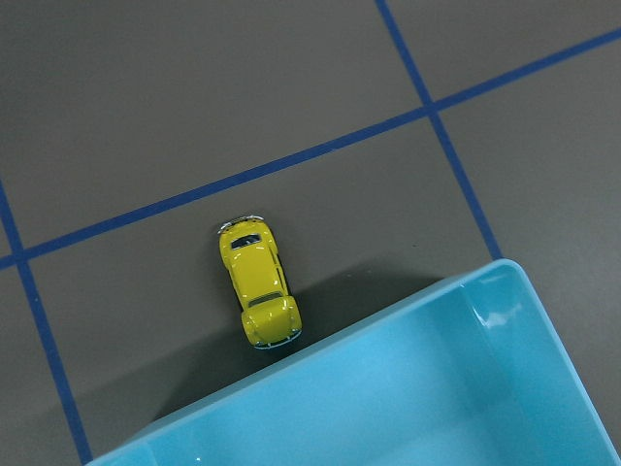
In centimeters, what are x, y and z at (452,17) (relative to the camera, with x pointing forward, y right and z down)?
(44.0, 14.0, -21.0)

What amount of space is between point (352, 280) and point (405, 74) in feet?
0.668

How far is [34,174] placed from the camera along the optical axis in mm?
401

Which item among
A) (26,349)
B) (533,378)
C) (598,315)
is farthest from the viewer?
(598,315)

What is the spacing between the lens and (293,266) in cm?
40.3

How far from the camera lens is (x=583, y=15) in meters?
0.447

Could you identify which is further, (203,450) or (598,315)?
(598,315)

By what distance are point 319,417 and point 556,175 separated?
0.314 meters

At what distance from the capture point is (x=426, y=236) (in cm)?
41.2

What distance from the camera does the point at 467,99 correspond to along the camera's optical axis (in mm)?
430

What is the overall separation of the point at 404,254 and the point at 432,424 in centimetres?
15.0

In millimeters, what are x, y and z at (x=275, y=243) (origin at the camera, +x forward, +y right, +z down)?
(390, -31, 10)

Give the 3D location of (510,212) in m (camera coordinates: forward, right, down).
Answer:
(0.419, 0.187, -0.018)

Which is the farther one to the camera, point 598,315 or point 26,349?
point 598,315

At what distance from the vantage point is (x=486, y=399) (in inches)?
15.57

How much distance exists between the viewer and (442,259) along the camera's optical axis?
41.0 centimetres

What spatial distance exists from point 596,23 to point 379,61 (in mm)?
226

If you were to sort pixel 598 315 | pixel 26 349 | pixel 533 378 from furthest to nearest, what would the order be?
pixel 598 315 → pixel 26 349 → pixel 533 378

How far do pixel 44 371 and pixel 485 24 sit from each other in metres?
0.519

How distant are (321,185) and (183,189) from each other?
125 millimetres

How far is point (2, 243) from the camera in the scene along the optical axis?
0.391 meters

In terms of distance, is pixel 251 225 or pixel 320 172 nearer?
pixel 251 225

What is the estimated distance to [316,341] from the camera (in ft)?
1.299
